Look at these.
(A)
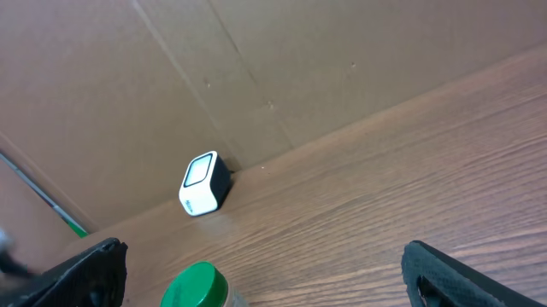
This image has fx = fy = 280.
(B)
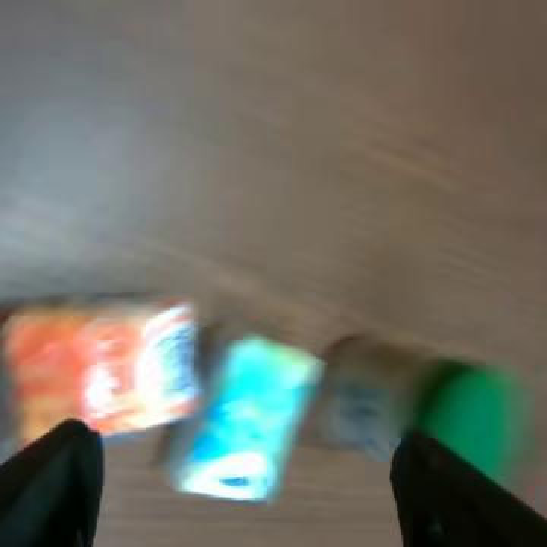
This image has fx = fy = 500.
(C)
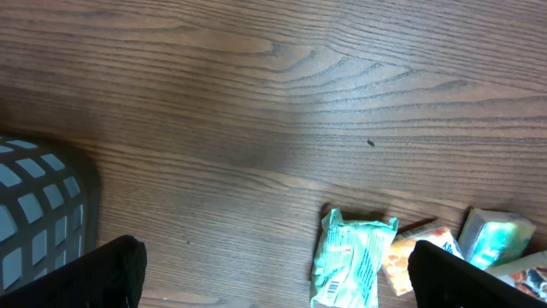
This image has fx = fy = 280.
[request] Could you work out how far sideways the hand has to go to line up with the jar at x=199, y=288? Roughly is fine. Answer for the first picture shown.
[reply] Estimate: 7 cm left.
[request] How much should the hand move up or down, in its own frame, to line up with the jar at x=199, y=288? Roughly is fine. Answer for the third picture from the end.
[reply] Move 16 cm down.
